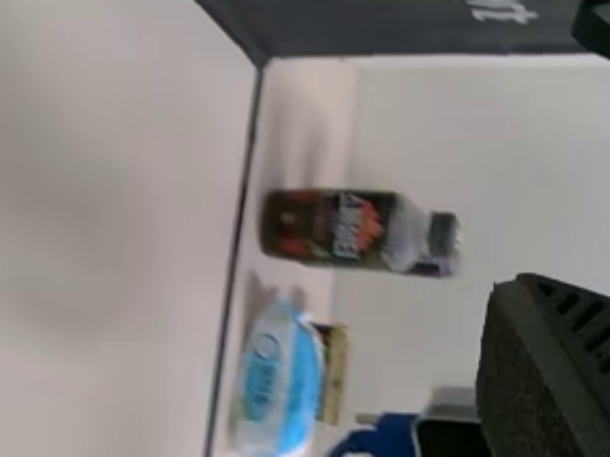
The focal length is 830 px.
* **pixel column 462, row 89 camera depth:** 952 millimetres
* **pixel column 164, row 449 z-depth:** 587 millimetres
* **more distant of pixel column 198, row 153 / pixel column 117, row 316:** pixel column 198, row 153
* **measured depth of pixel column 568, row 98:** 915 millimetres
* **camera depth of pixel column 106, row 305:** 500 millimetres
